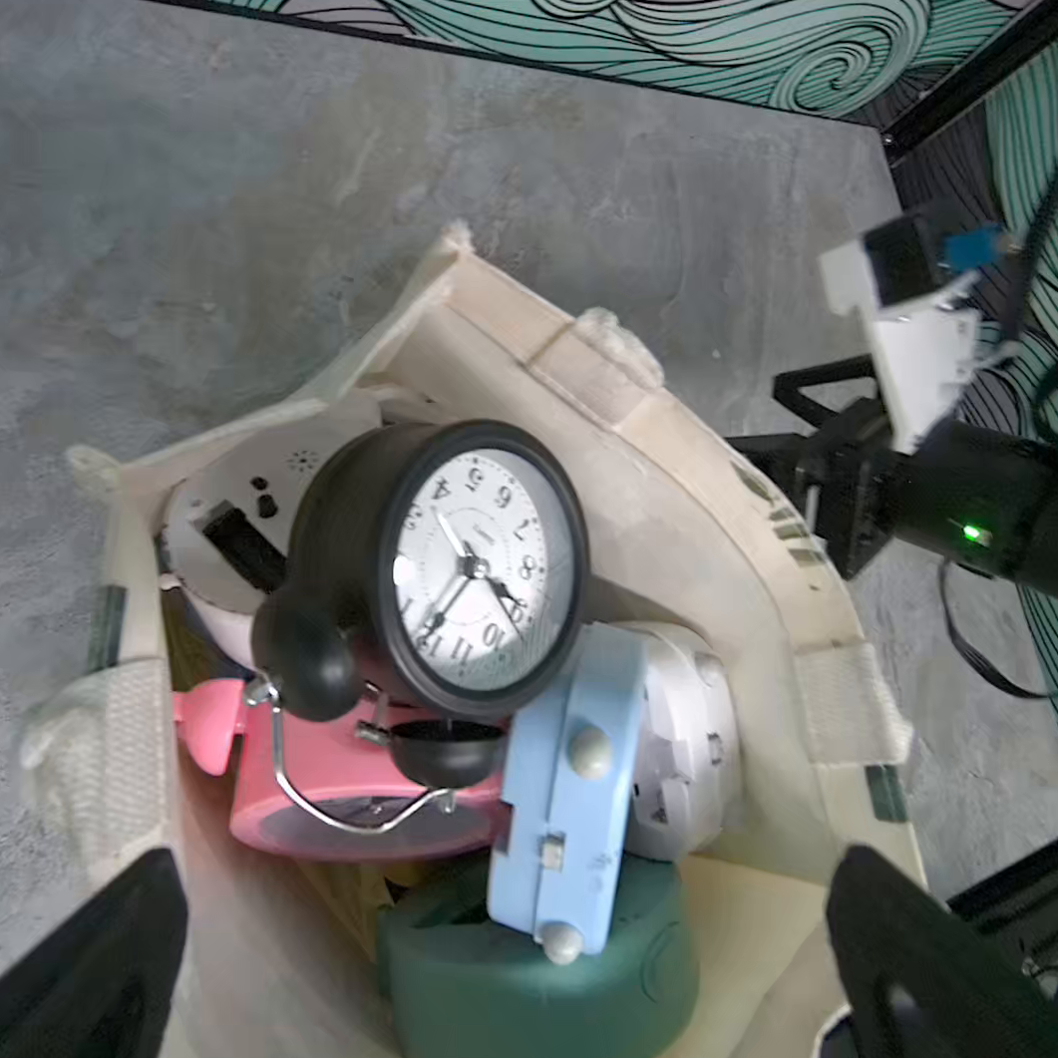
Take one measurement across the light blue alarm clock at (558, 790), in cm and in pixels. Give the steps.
Physical size ≈ 3.9 cm
Endpoints: (503, 783), (630, 801)
Apparent size = √((630 − 503)² + (801 − 783)²) = 128 px
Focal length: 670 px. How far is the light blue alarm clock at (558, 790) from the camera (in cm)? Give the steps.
Depth = focal length × physical size / apparent size = 670 × 3.9 / 128 = 20.4 cm
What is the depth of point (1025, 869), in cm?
59.9
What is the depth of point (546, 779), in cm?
20.5
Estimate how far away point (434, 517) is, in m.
0.20
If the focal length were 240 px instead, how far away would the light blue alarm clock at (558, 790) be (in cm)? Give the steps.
Depth = focal length × physical size / apparent size = 240 × 3.9 / 128 = 7.3 cm
